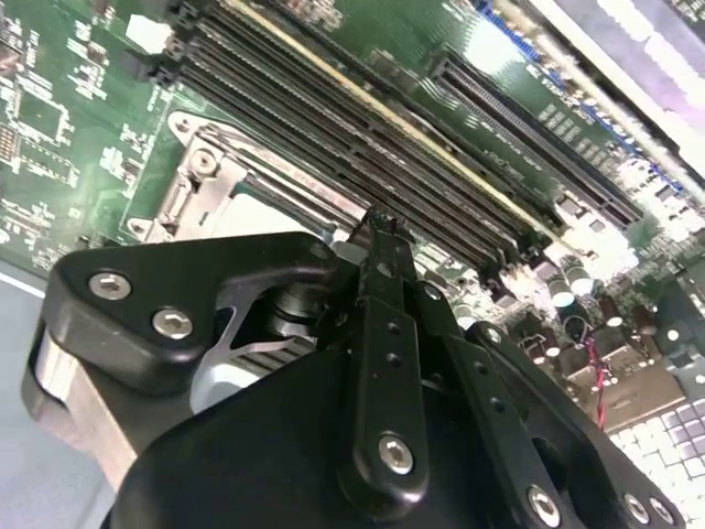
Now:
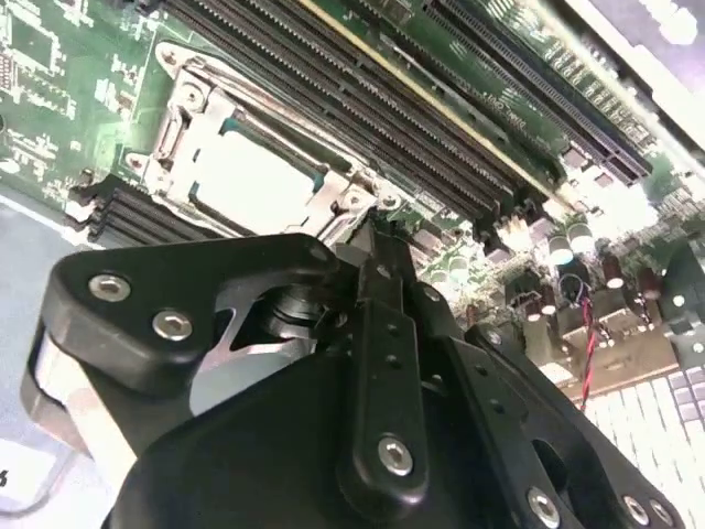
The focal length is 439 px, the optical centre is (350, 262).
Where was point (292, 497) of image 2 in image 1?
on the gripper
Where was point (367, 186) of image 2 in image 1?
hidden
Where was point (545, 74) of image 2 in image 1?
[542, 132]
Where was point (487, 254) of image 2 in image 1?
[495, 300]
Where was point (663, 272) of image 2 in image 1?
[654, 309]
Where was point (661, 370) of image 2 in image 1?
[668, 404]
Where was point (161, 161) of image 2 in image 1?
[165, 225]
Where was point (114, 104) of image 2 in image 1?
[119, 171]
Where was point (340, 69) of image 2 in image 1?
[351, 133]
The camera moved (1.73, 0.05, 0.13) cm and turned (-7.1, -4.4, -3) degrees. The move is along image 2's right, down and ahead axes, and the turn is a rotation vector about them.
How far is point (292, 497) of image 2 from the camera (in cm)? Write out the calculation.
Same point in image 1: it moves with the camera, so can't triangulate
Depth by eye ~ 5.7 cm
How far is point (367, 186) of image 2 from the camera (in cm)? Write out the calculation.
Same point in image 1: hidden, so can't triangulate
Depth by eye ~ 17.1 cm
